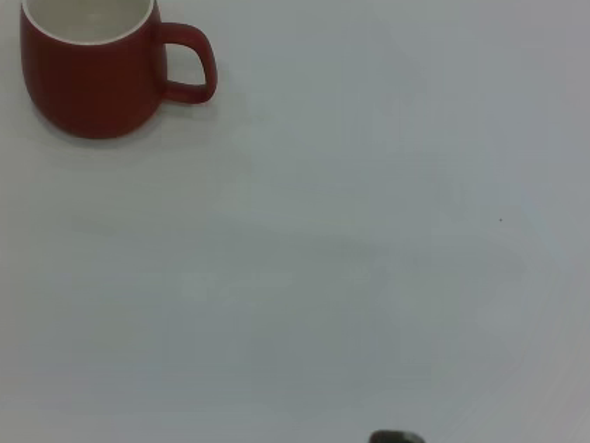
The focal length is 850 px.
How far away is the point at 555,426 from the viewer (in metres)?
0.496

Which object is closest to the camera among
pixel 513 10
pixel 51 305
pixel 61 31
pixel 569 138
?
pixel 51 305

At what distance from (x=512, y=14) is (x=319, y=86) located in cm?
17.1

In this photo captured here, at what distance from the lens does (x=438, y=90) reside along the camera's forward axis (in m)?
0.627

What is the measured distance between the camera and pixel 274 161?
0.577m

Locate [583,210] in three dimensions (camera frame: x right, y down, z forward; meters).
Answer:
(0.190, -0.007, 0.583)

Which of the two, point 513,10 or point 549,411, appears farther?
point 513,10

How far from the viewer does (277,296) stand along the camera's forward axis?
1.711 feet

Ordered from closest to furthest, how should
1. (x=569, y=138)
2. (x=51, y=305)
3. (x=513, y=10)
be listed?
(x=51, y=305)
(x=569, y=138)
(x=513, y=10)

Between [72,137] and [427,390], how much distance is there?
0.282 metres

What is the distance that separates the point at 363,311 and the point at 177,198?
0.140 meters

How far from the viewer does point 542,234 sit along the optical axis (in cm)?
56.9

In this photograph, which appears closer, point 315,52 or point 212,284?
point 212,284

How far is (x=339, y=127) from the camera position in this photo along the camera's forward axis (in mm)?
599

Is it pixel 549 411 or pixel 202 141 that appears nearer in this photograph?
pixel 549 411

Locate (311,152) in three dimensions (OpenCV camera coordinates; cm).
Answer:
(1.1, -4.7, 58.5)

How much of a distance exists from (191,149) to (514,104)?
23.4cm

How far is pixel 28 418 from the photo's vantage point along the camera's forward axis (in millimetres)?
462

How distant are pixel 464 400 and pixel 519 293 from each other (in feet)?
0.275

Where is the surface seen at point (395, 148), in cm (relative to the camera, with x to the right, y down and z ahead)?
(6.9, -5.0, 59.4)

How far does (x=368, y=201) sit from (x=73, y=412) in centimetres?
23.2

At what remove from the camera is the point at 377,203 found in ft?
1.862

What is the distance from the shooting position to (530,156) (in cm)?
60.3
